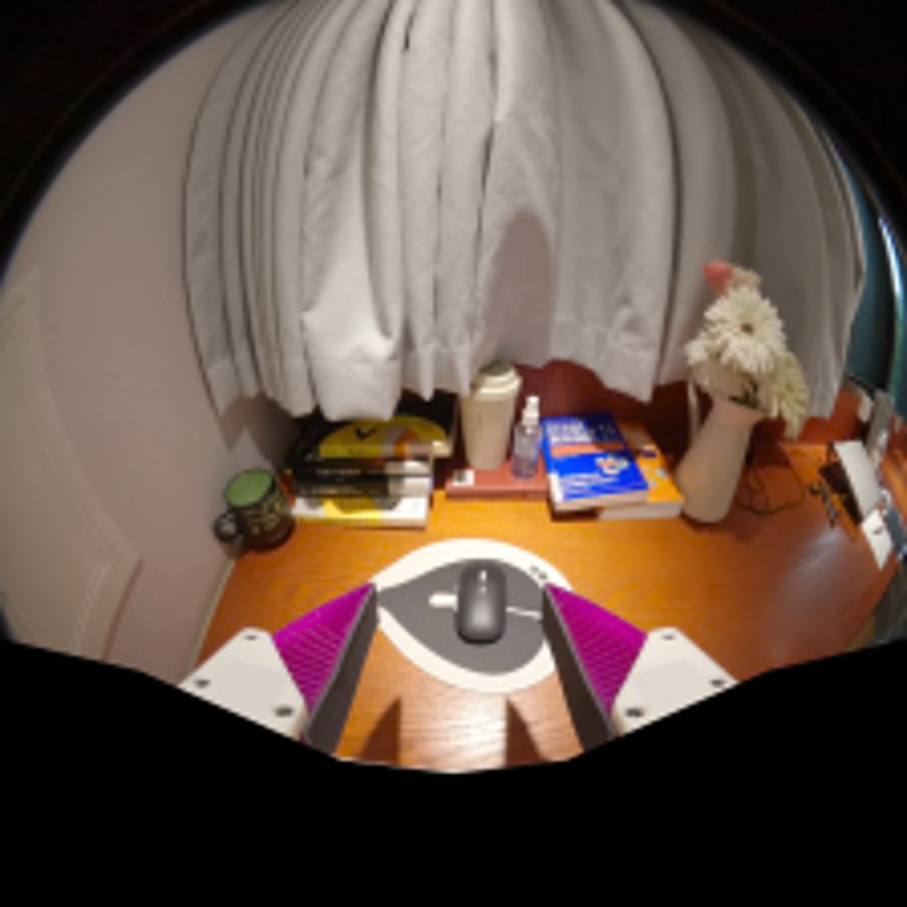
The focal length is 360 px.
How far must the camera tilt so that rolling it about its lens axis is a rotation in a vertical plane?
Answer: 38 degrees
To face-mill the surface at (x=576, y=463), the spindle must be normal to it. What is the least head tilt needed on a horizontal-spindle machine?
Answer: 83 degrees
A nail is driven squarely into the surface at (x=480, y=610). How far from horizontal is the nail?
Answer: 86 degrees
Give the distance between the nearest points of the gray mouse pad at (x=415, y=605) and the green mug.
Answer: 0.167 metres
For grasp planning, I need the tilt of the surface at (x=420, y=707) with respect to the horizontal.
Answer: 0 degrees
